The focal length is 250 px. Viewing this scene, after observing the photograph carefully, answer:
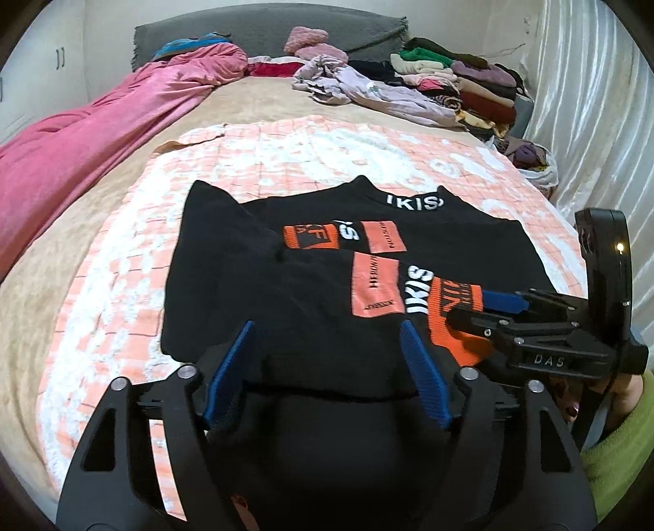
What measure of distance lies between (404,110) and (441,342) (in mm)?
803

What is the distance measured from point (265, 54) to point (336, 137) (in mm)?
1510

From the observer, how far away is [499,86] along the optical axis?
1164mm

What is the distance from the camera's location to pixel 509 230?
30.6 centimetres

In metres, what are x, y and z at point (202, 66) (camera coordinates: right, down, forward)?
(-0.571, -0.894, 0.794)

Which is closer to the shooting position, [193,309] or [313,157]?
[193,309]

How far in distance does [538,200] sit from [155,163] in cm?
87.1

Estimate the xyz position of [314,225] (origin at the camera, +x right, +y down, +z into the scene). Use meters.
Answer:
(-0.012, -0.035, 0.248)

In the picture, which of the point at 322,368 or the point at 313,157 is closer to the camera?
the point at 322,368

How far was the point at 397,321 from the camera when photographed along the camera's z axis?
17.6cm

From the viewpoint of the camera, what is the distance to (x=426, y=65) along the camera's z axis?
119.3cm

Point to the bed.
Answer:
[61,262]

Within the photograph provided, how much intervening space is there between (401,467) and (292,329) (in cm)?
12.5

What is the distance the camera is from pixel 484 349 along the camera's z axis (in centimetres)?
16.2

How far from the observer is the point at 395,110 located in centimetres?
71.5

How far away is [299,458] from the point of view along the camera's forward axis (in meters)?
0.118

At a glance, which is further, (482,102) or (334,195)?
(482,102)

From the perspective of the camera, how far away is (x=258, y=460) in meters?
0.112
